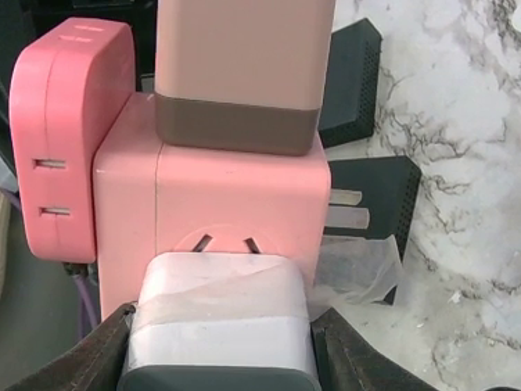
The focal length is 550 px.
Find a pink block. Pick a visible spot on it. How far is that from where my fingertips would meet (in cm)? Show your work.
Where the fingertips would meet: pixel (235, 316), depth ≈ 14.9 cm
Pink block: pixel (75, 75), depth ≈ 12.0 cm
Ahead = object depth − fingertip depth = 12.0 − 14.9 = -2.9 cm
Right of the fingertips ≈ -3.4 cm
Down from the fingertips ≈ -5.7 cm
Straight-line distance = √(ahead² + right² + down²) = √((-2.9)² + (-3.4)² + (-5.7)²) = 7.2 cm
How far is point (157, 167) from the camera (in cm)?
12.8
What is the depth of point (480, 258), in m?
0.34
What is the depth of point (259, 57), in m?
0.12
